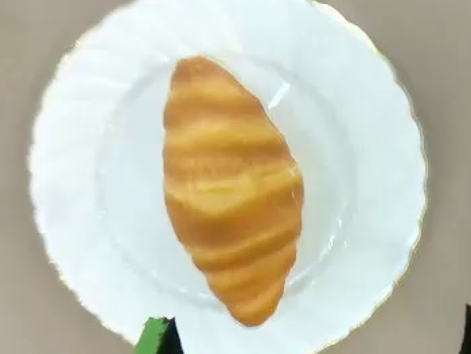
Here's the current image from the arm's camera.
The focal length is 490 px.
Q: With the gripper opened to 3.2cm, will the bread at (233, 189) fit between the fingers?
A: No.
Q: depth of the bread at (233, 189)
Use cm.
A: 22.4cm from the camera.
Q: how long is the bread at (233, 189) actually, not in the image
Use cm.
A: Around 12.9cm, longest side.
